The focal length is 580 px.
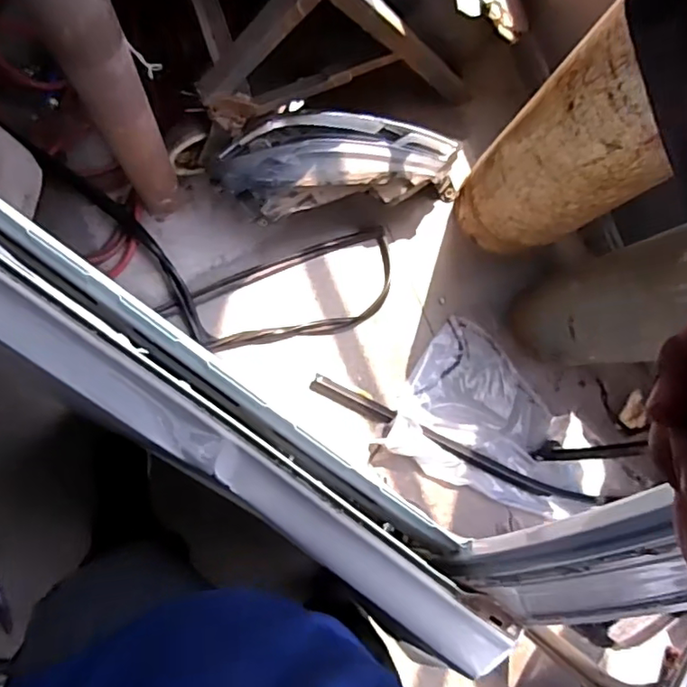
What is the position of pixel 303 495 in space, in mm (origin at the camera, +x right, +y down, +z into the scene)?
(-36, 136, 519)

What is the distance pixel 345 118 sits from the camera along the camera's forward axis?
1313mm

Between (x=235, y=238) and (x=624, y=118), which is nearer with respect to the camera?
(x=624, y=118)

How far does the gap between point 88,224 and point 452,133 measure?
969 millimetres

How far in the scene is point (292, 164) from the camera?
1.18 m

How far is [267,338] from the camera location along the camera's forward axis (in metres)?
1.35

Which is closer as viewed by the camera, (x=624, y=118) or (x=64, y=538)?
(x=624, y=118)

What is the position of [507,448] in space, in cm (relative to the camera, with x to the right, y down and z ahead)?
(39.3, 25.1, 139.5)

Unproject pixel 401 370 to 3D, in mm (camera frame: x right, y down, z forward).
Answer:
(139, 65, 1404)

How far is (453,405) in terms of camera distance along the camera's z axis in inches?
55.74

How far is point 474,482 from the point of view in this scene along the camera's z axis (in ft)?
4.58

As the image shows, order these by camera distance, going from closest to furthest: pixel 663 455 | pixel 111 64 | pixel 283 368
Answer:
1. pixel 663 455
2. pixel 111 64
3. pixel 283 368

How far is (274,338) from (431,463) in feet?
1.55

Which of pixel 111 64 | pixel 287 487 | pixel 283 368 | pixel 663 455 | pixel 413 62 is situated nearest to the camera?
pixel 663 455

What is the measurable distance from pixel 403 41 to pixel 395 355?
68.0cm

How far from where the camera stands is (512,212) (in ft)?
4.00

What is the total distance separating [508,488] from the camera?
1.40m

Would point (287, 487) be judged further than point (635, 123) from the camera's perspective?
No

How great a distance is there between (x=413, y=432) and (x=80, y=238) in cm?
87.2

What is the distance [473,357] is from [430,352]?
113 millimetres

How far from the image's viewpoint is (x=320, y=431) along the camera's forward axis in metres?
1.37

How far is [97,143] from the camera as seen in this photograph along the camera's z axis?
1305mm

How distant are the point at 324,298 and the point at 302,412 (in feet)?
0.91
